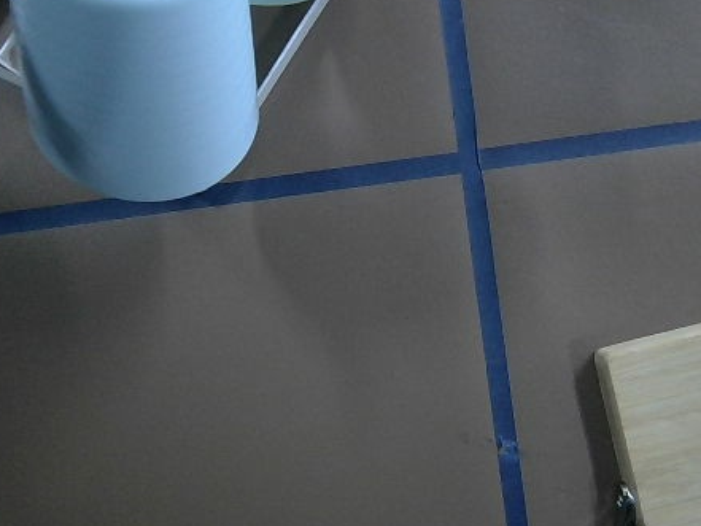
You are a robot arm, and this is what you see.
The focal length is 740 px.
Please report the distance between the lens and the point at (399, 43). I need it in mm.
339 mm.
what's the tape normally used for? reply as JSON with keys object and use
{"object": "tape", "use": "marking off areas or masking surfaces"}
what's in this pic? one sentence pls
A grey-brown surface crossed by strips of blue tape, with a smooth light blue rounded object and part of a white frame at upper left, and the corner of a pale wooden item at lower right.
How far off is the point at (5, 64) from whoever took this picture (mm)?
338 mm.
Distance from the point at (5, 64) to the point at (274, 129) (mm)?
122 mm.
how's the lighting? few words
Dim, with soft shadows
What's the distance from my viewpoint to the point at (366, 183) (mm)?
339 mm.
